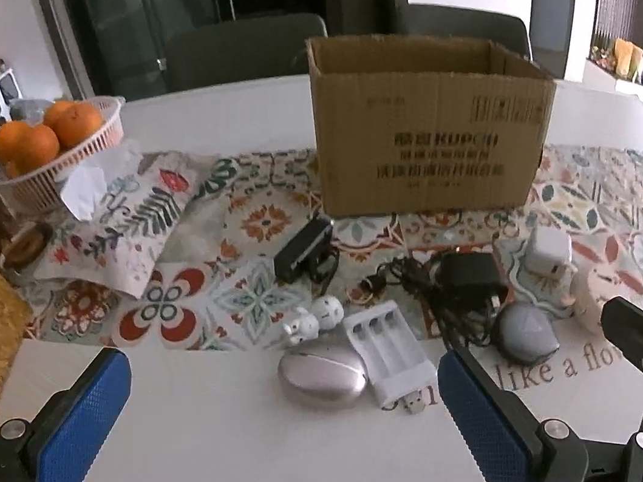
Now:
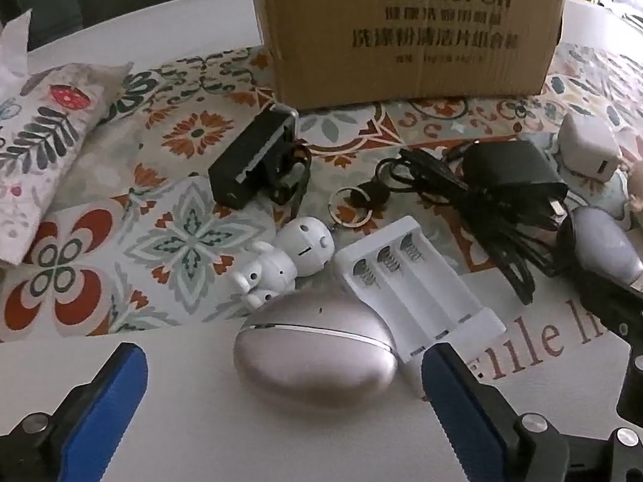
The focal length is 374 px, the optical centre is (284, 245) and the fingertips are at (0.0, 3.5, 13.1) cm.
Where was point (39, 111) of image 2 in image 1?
[153, 190]
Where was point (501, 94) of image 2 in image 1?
[491, 207]
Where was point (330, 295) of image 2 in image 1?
[336, 342]
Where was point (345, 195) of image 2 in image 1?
[358, 282]
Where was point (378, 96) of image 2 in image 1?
[395, 208]
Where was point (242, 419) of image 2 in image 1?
[277, 405]
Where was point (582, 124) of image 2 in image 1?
[542, 235]
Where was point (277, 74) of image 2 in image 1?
[323, 188]
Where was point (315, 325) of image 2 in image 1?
[324, 357]
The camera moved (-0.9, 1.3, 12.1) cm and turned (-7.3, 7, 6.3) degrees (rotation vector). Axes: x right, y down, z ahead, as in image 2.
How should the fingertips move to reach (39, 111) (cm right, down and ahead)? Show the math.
Match in image 1: (153, 190)
Lens distortion: too large to triangulate
Estimated depth ≈ 21.8 cm
Right of the camera ≈ -18.0 cm
Down from the camera ≈ -9.8 cm
Offset = (right, down, depth) − fingertips = (-18.0, -9.8, 21.8) − (0.0, 3.5, 13.1) = (-18.0, -13.3, 8.7) cm
Is that point where the fingertips would close? no
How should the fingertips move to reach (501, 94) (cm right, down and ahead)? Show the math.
Match in image 1: (491, 207)
Lens distortion: too large to triangulate
Estimated depth ≈ 25.1 cm
Right of the camera ≈ 17.8 cm
Down from the camera ≈ -12.4 cm
Offset = (right, down, depth) − fingertips = (17.8, -12.4, 25.1) − (0.0, 3.5, 13.1) = (17.8, -15.9, 12.0) cm
Is that point where the fingertips would close? no
